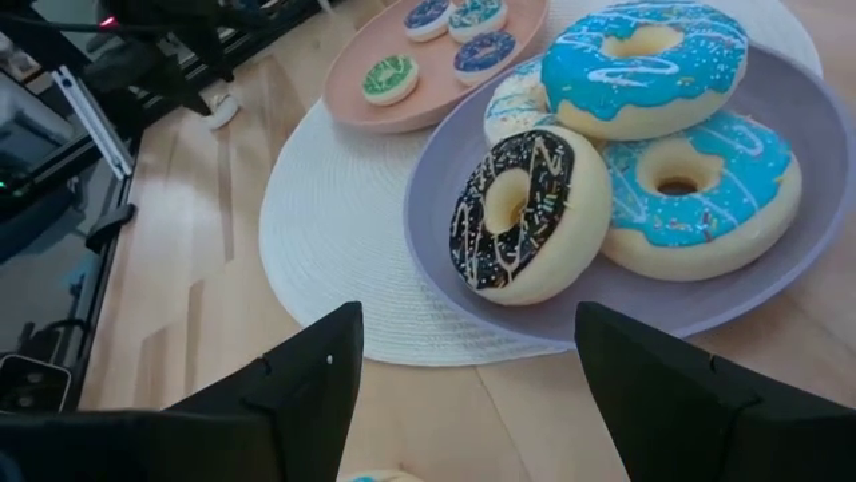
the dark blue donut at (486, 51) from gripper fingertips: 25.8 cm
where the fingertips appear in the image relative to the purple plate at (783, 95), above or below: below
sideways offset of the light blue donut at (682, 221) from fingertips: right: 8.5 cm
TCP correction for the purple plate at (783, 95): right: 14.9 cm, up: 5.0 cm
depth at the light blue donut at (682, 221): 16.3 cm
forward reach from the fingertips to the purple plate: 11.0 cm
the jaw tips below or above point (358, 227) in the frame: below
